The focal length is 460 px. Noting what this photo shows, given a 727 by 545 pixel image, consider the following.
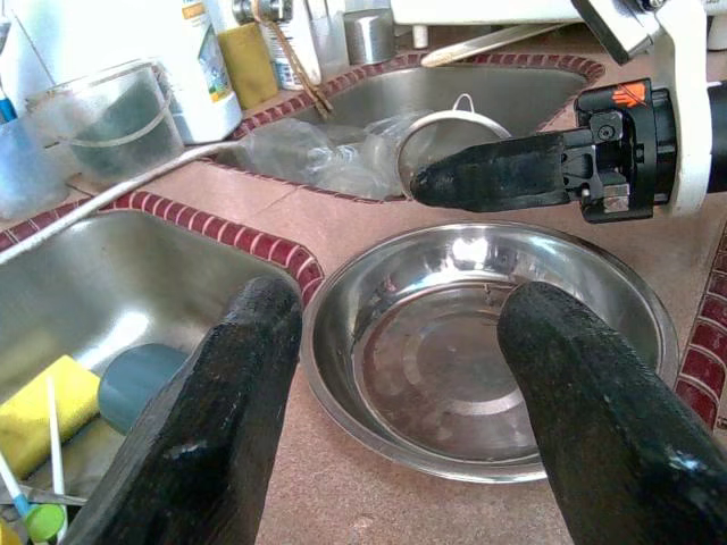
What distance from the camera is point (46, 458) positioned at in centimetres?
38.8

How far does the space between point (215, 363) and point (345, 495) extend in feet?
0.40

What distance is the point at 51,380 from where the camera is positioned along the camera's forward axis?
1.395 ft

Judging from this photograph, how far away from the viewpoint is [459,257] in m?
0.25

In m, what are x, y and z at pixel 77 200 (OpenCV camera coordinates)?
(-0.279, -0.066, 0.441)

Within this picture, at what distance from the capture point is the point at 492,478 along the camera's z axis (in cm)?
14.9

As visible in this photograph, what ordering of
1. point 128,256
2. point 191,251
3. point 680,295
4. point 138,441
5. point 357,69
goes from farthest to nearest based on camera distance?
point 357,69 > point 128,256 > point 191,251 > point 680,295 > point 138,441

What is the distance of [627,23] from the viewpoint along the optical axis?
0.18 metres

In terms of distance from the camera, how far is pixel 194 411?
0.06 metres

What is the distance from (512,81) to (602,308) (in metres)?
0.52

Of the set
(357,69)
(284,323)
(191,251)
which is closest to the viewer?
(284,323)

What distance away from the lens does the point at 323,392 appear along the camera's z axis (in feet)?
0.59

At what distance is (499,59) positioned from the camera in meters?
0.65

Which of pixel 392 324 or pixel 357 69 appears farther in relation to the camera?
pixel 357 69

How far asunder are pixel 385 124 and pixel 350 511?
0.63 meters

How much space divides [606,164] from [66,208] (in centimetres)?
45.1

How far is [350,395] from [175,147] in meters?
0.37

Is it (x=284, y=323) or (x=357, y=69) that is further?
(x=357, y=69)

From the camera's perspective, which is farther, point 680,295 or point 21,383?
point 21,383

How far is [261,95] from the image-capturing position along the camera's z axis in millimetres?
618

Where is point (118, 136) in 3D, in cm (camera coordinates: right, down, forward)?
(-22.4, -11.9, 41.4)

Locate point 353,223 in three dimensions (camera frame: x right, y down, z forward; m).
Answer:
(-0.009, -0.032, 0.326)

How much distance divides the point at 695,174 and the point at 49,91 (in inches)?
20.10
